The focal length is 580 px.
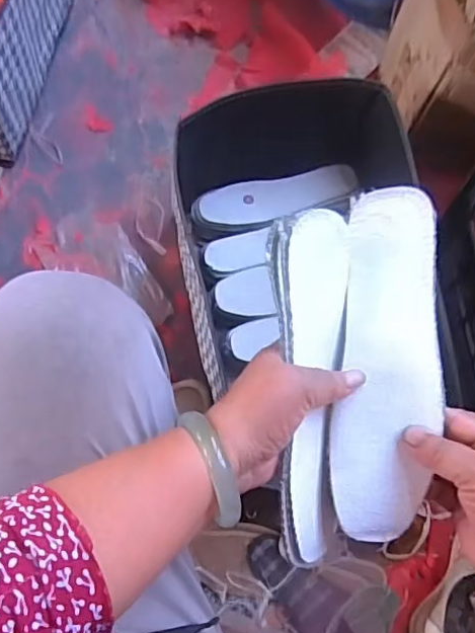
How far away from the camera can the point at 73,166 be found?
3.081 ft

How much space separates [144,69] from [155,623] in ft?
2.92

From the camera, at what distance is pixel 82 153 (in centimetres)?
94.7

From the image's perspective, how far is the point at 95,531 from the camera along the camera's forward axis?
0.28 m

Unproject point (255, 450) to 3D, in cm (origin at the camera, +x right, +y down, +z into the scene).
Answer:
(1.0, 8.3, 33.7)

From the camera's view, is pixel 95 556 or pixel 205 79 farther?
pixel 205 79

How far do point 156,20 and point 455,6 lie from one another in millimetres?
512

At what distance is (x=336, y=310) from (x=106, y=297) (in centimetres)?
15.2

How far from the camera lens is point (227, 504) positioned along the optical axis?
0.33m

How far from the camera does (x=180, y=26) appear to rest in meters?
1.05

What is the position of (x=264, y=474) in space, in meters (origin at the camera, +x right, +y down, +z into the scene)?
(0.016, 0.104, 0.357)

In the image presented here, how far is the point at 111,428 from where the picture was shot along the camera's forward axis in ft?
1.15

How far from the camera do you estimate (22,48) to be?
87.6cm

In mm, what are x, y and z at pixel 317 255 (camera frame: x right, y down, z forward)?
(49, -33, 383)

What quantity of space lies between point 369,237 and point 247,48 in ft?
2.41

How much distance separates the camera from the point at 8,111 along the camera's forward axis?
0.87 metres

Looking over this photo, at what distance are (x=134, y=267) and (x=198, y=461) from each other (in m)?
0.58

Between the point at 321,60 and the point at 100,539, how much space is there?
2.918ft

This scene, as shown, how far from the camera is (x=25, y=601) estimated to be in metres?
0.26
